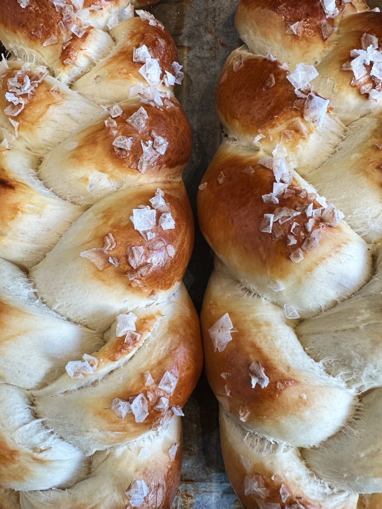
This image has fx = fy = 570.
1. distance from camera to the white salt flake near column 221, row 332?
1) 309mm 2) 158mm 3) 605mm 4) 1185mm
2
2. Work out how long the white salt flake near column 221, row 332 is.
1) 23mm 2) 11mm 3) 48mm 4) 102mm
2
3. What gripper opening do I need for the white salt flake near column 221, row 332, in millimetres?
7mm.
